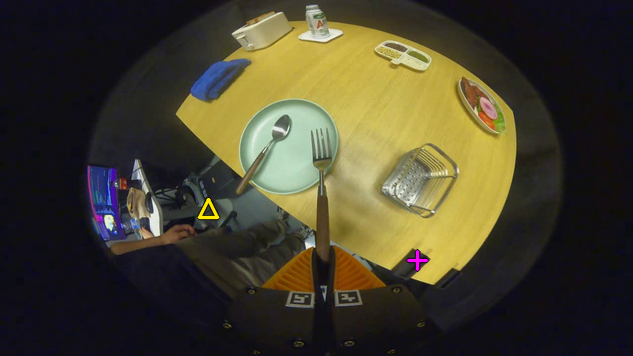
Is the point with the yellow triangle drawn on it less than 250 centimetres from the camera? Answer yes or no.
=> Yes
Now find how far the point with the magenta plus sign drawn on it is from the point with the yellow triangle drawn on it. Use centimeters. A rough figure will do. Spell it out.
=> One hundred fifty-eight centimetres
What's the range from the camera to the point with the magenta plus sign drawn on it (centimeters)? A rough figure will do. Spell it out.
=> Twenty-six centimetres
